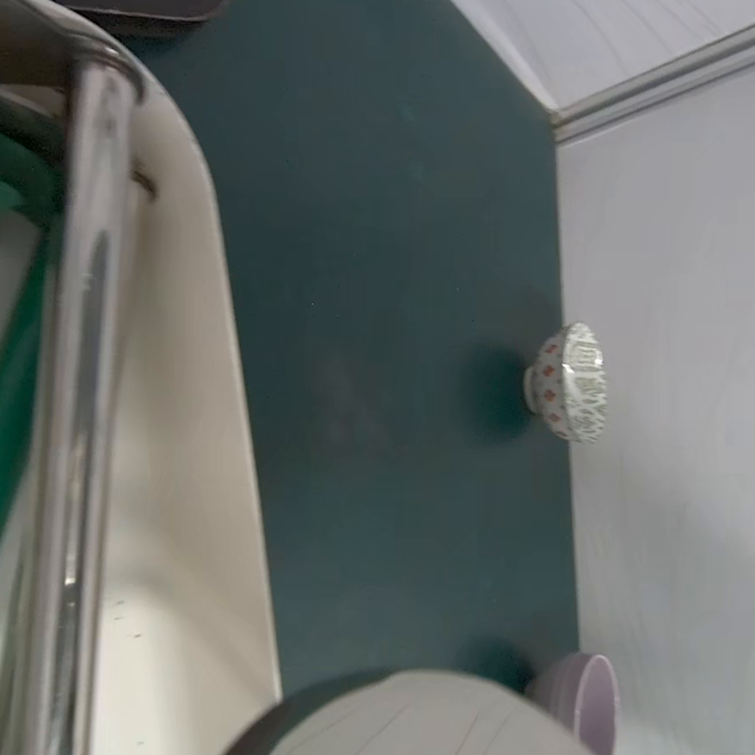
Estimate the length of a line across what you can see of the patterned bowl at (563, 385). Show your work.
Real size ≈ 10.1 cm
Opposite edges: (564, 327), (564, 439)
Size in pixels = 439 - 327 = 112 px
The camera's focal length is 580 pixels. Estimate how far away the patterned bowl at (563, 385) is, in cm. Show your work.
Distance = focal length · real size / size in pixels = 580 · 10.1 / 112 = 52.3 cm
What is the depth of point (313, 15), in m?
0.379
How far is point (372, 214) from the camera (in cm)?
41.6
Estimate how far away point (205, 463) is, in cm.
23.9
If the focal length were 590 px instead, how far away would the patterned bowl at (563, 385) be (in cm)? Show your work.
Distance = focal length · real size / size in pixels = 590 · 10.1 / 112 = 53.2 cm
